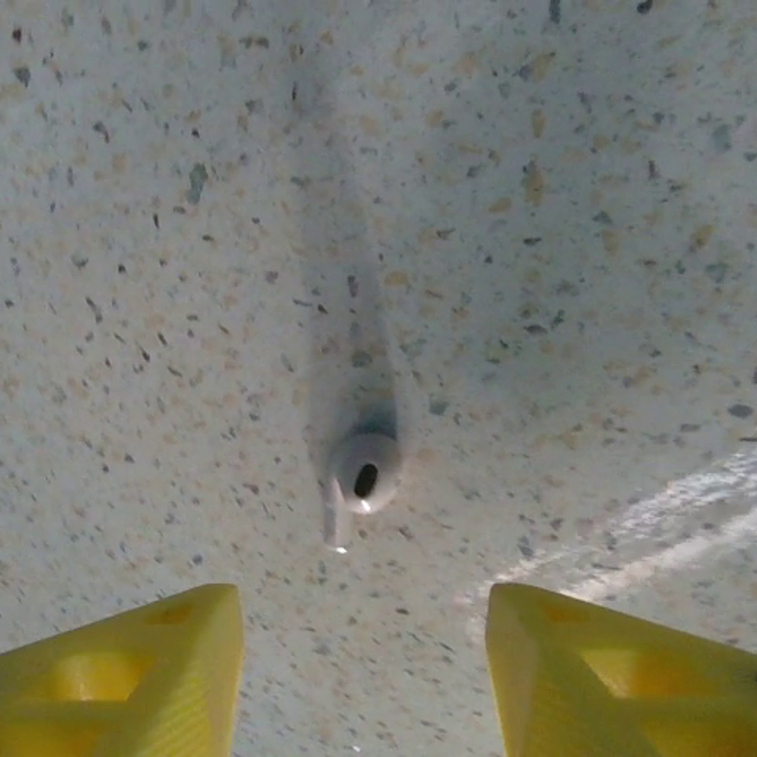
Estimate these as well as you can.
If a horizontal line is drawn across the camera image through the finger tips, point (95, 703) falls below it.
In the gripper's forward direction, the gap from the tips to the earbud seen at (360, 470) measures 1 inch.
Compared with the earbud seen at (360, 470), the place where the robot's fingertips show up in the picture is lower.
